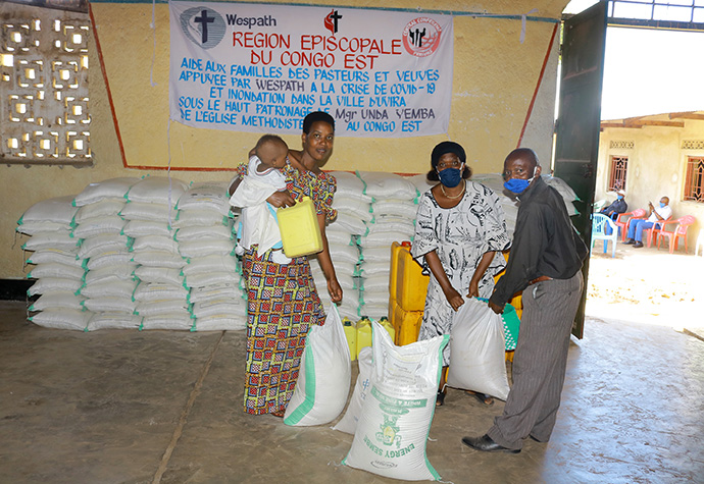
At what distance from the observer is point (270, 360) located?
341cm

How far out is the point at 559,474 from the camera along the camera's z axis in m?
3.00

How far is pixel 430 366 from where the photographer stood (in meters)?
2.79

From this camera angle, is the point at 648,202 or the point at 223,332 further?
the point at 648,202

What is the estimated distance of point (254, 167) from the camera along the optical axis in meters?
3.28

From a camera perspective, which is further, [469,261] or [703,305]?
[703,305]

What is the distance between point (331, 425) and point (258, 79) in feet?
11.4

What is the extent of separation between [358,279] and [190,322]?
1.52 metres

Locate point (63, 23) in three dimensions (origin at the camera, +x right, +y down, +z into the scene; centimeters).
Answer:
(-273, -207, 552)

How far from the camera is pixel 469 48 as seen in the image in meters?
5.74

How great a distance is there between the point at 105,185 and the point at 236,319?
1591 millimetres

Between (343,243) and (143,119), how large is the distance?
7.78 feet

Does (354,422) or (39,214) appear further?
(39,214)

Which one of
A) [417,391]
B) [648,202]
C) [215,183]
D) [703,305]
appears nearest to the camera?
[417,391]

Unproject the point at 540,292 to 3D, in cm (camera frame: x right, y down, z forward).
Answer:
(96, 26, 298)

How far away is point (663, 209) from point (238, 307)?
1098 cm

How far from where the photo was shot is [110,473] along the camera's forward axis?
288 cm

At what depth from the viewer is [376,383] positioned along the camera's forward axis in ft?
9.32

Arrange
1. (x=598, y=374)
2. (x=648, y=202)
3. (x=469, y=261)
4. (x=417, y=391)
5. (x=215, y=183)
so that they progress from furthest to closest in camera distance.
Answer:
(x=648, y=202)
(x=215, y=183)
(x=598, y=374)
(x=469, y=261)
(x=417, y=391)

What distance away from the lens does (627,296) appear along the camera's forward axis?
7734 millimetres

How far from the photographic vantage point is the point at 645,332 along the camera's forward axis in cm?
554

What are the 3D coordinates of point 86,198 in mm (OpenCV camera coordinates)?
(-2240, -370, 4906)

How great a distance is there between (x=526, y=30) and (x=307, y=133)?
345cm
